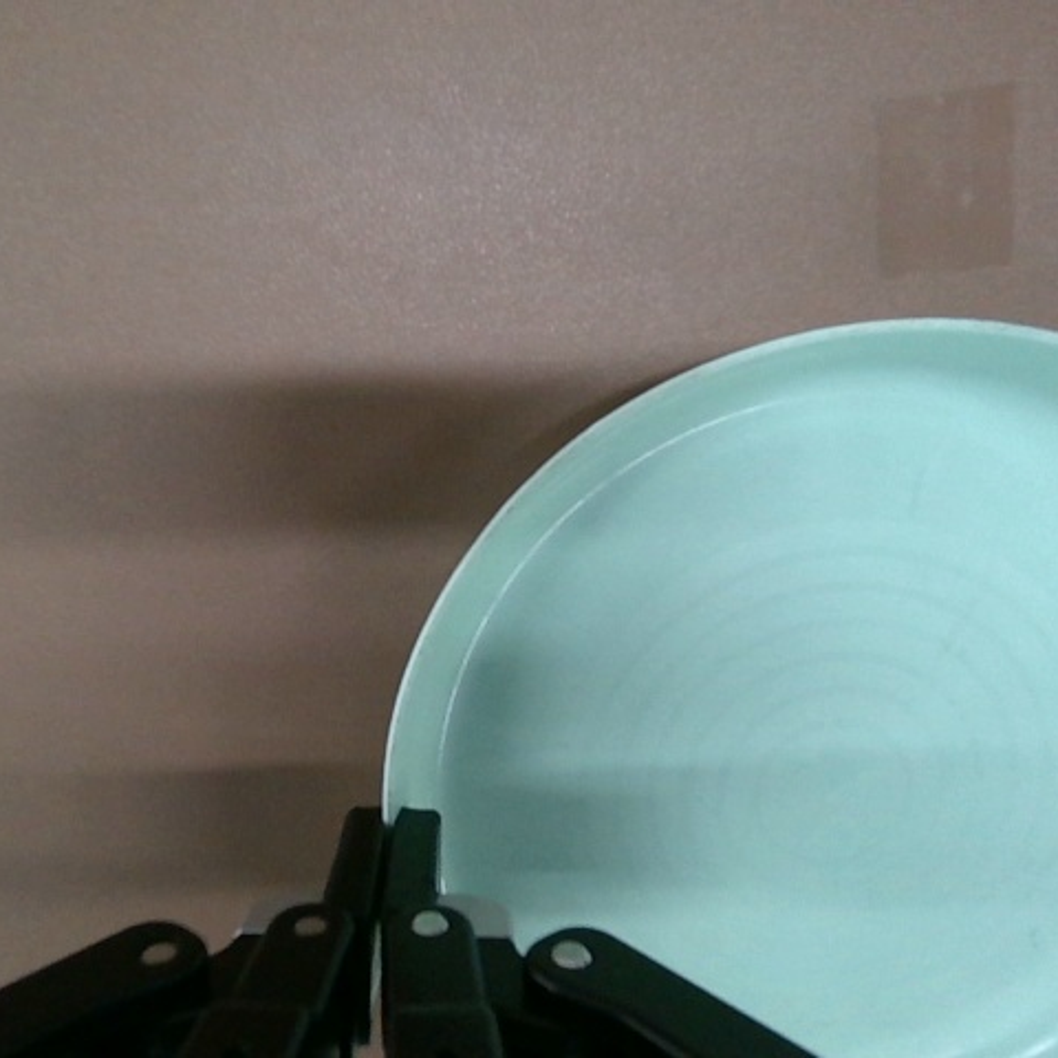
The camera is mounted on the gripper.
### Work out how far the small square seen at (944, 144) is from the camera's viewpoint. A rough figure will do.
I'd estimate 15 centimetres.

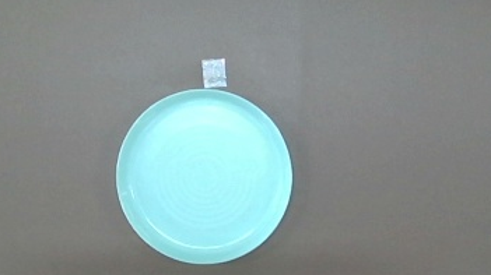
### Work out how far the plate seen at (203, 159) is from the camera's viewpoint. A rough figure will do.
I'd estimate 59 centimetres.

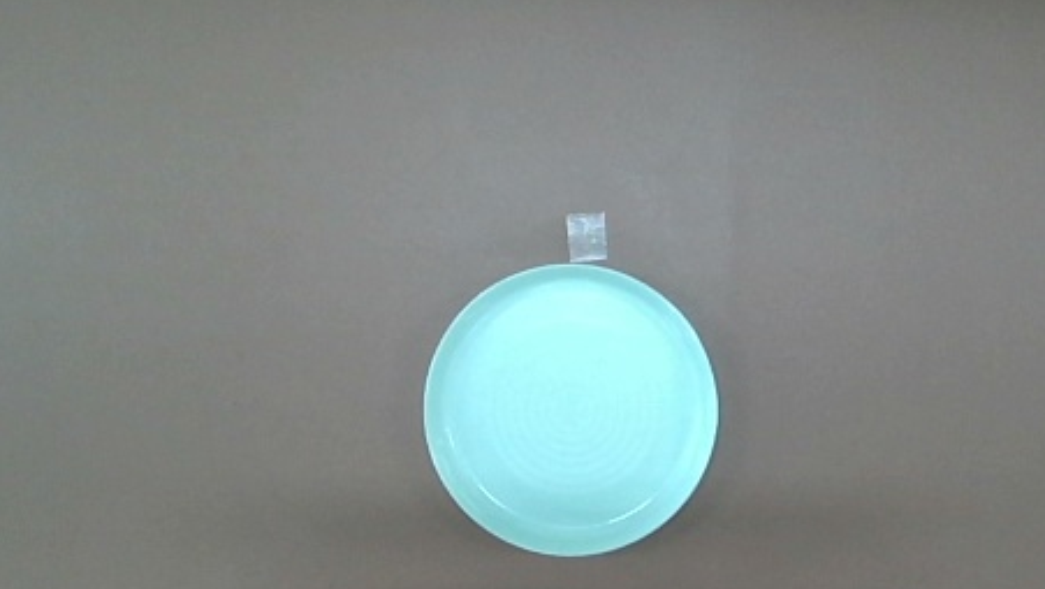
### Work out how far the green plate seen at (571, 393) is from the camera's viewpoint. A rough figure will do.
I'd estimate 58 centimetres.

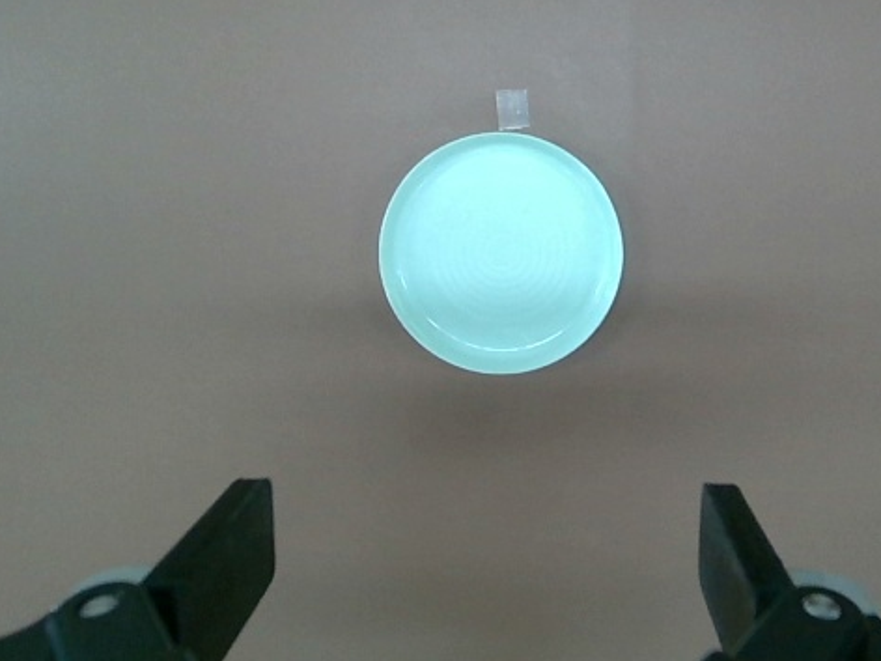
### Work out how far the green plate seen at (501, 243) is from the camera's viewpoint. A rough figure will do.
I'd estimate 57 centimetres.

